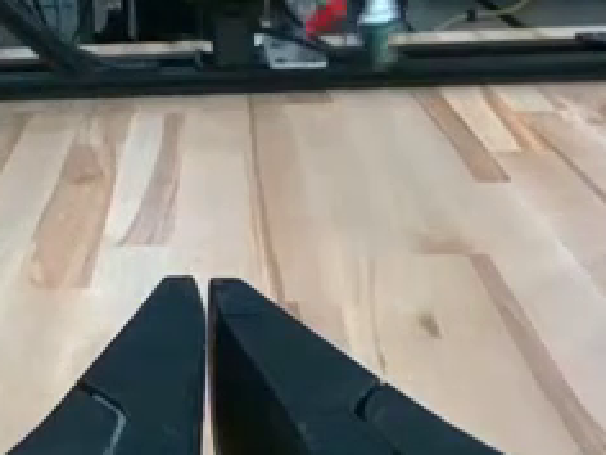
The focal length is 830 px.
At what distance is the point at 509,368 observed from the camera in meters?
0.403

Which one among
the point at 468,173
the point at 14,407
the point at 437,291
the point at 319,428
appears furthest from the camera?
the point at 468,173

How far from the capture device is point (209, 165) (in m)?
0.601

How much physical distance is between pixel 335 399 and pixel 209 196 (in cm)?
48.5

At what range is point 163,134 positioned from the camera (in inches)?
25.77

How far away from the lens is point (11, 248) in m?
0.486

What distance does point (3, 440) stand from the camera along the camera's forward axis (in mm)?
339

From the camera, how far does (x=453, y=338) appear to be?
42.2cm

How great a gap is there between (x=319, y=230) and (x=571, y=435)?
19.7 centimetres

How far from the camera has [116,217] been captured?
0.525m

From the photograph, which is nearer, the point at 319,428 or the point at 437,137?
the point at 319,428

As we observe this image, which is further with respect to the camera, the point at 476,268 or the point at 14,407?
the point at 476,268

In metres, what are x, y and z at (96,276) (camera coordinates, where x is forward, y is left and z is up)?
(0.461, 0.115, -0.027)

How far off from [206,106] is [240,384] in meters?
0.649

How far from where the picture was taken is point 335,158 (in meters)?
0.620

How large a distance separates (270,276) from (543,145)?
0.274 meters

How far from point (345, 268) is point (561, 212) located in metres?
0.153

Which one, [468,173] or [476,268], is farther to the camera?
[468,173]

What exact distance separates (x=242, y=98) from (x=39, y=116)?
0.175m

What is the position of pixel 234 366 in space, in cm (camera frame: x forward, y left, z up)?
(9.0, 0.7, -1.4)

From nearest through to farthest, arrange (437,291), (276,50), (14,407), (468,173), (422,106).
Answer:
(14,407) < (437,291) < (468,173) < (422,106) < (276,50)

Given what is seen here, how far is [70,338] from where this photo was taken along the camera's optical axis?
0.409 m

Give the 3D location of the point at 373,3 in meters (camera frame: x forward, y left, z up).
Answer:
(0.438, -0.034, 0.113)
